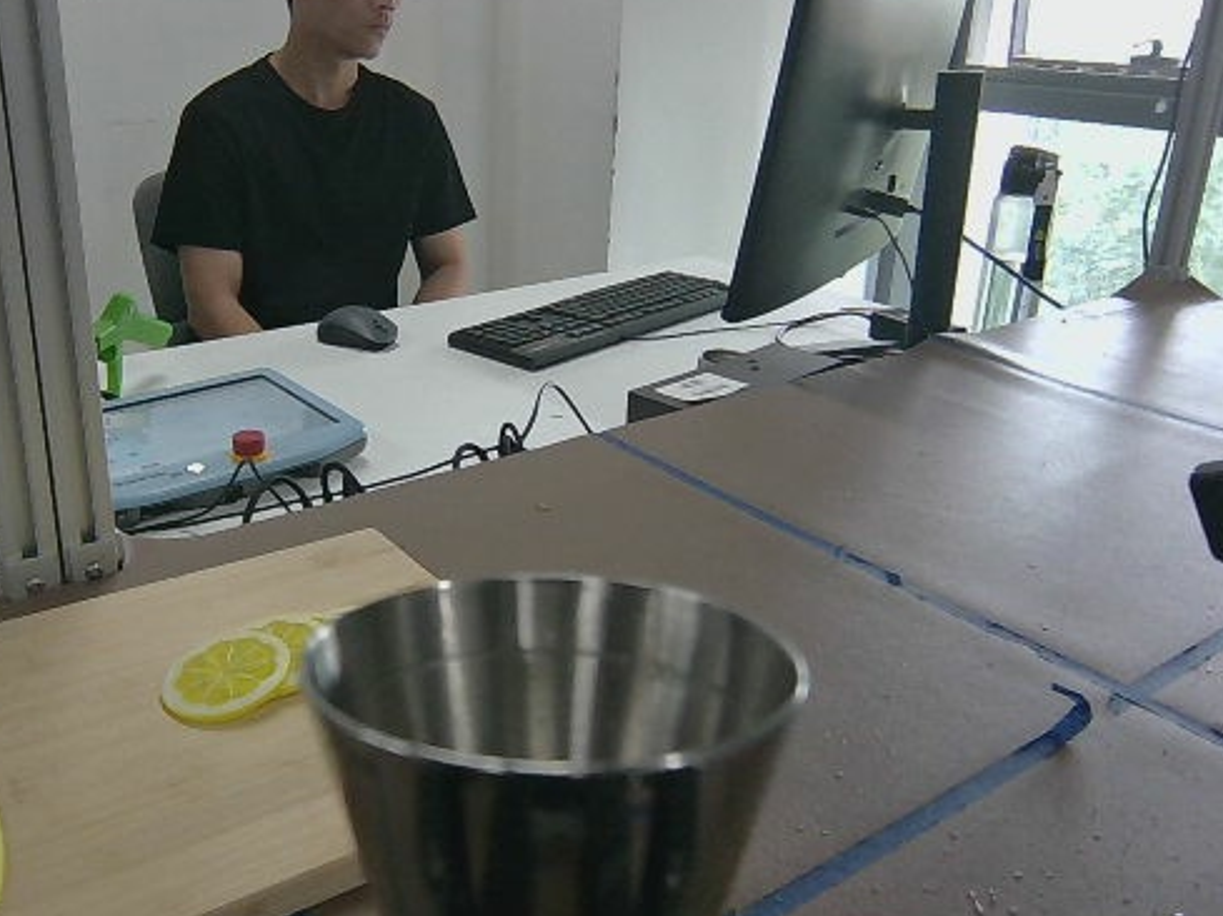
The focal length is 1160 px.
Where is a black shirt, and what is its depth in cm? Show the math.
Pixel: (323, 196)
Opposite edges: (196, 98), (403, 257)
Size in the image = sqrt((403 - 196)^2 + (257 - 98)^2) = 261 px
Real size ≈ 40.1 cm
Distance from the camera = focal length * real size / size in the image = 1160 * 40.1 / 261 = 178.2 cm
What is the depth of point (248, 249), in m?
1.776
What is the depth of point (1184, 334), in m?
1.108
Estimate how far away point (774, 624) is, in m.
0.617
